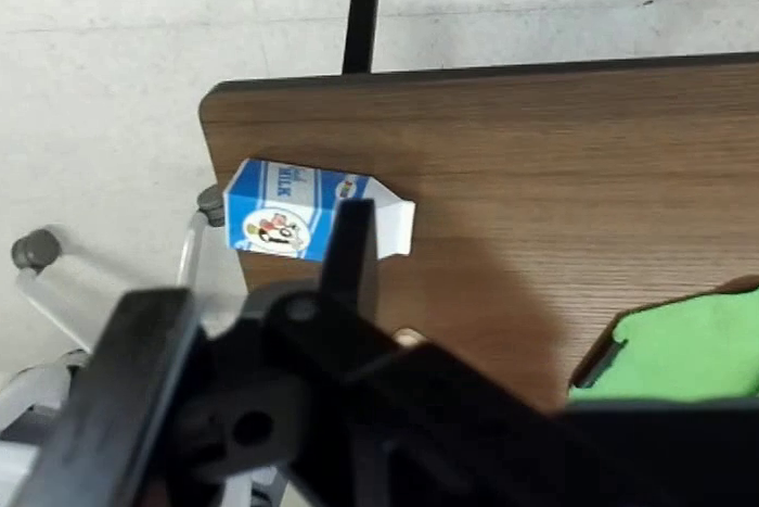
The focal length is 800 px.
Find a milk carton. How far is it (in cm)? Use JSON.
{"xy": [287, 207], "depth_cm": 45.9}
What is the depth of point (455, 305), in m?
0.527
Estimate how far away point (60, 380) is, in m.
1.056
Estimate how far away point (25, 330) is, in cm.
169.4
